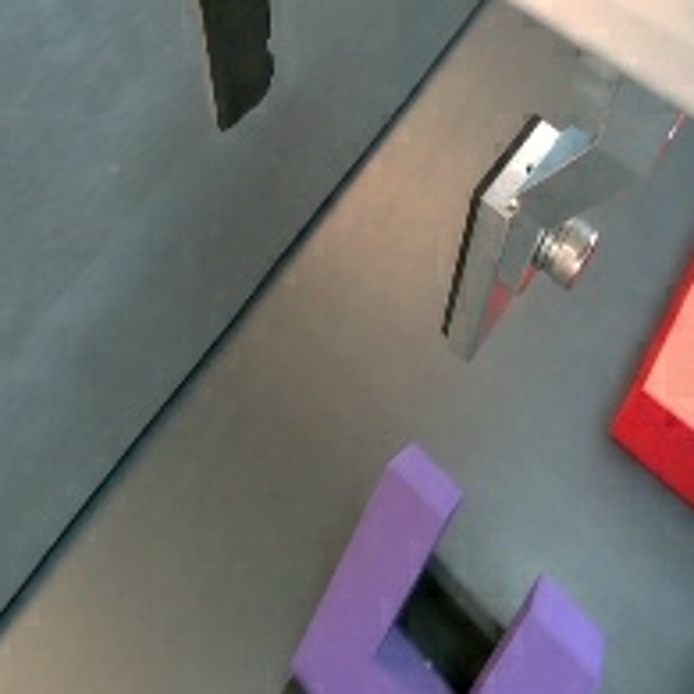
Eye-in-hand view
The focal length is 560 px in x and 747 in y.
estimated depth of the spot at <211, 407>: 0.36 metres
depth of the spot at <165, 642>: 0.31 metres
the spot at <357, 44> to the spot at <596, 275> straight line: 0.21 metres
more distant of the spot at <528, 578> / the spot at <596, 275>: The spot at <596, 275>
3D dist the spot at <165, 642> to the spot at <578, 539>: 0.24 metres
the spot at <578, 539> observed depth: 0.32 metres
